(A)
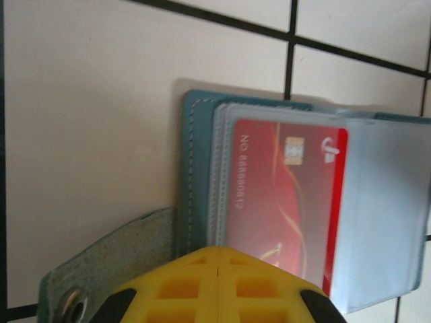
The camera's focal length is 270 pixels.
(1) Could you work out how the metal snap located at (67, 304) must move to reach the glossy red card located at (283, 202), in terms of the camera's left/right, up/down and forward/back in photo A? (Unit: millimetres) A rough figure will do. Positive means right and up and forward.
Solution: (71, 26, 31)
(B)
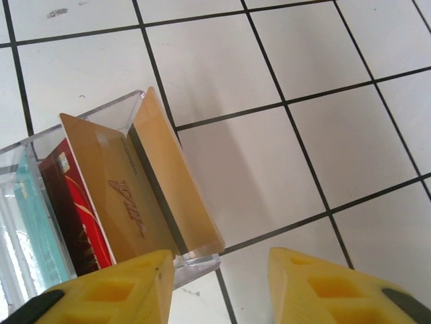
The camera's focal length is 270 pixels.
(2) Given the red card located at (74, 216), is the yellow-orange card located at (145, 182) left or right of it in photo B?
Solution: right
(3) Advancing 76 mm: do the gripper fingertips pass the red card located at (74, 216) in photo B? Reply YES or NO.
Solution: YES
